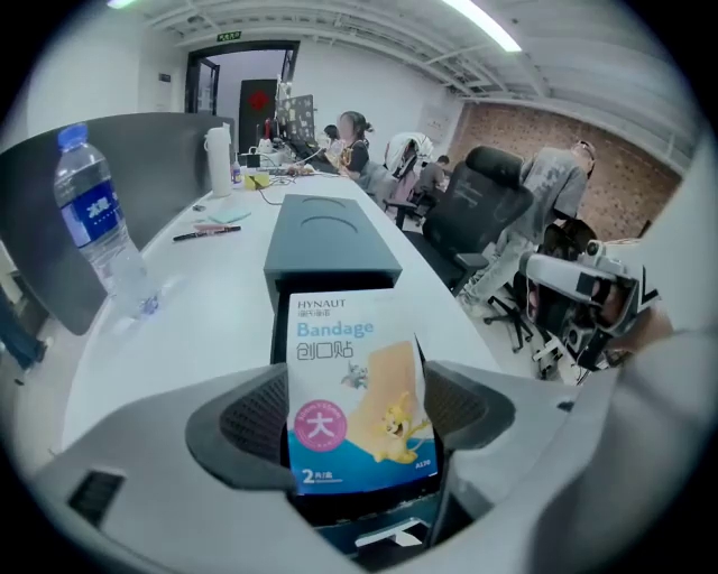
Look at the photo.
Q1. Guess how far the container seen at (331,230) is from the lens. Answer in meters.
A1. 0.223 m

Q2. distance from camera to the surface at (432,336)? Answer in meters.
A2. 0.217 m

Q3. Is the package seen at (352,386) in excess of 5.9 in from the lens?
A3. Nope

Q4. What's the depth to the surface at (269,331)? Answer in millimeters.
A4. 176 mm

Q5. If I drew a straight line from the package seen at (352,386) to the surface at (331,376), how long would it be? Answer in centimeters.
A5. 1.3 cm

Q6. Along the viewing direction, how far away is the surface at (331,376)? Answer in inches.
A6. 3.3 in

